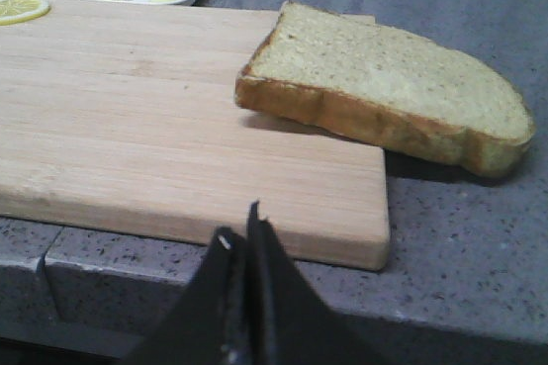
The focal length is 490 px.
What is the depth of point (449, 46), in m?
0.37
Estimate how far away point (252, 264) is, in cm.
9.3
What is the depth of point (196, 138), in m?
0.24
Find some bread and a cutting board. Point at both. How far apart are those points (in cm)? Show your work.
Bread: pixel (369, 81), depth ≈ 24.3 cm
Cutting board: pixel (90, 115), depth ≈ 25.6 cm
Gap across the image ≈ 14.4 cm
Depth gap = 25.6 − 24.3 = 1.3 cm
Straight-line distance = √(gap across the image² + depth gap²) = √(14.4² + 1.3²) = 14.5 cm
